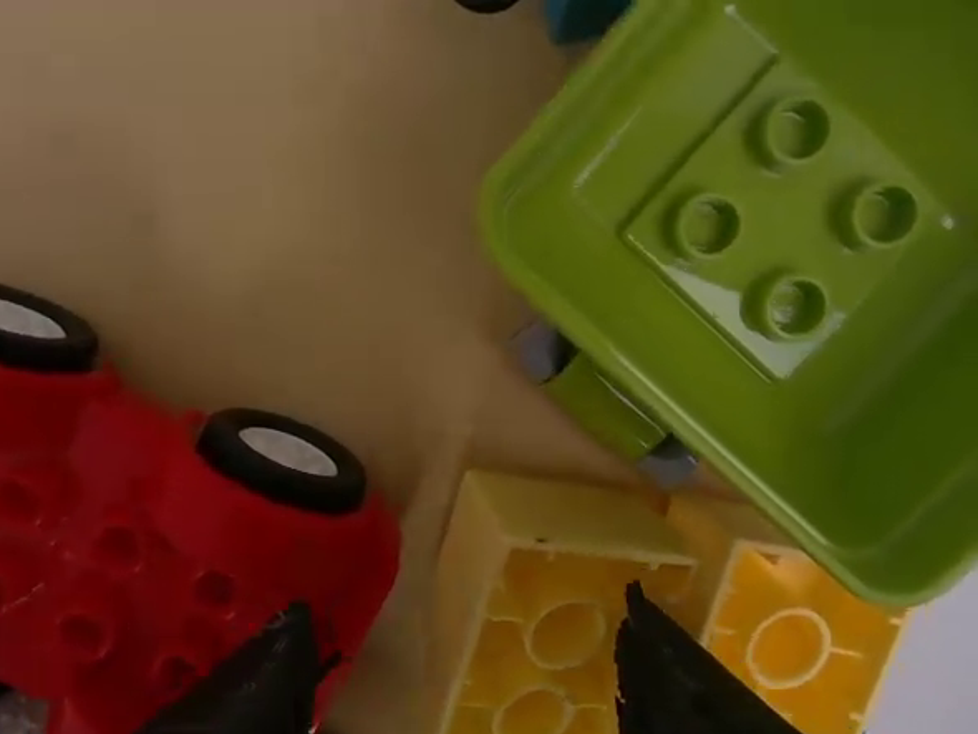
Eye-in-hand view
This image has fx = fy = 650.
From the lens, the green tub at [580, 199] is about 3 in away.
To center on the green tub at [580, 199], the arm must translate right.
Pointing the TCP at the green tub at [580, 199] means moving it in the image up.
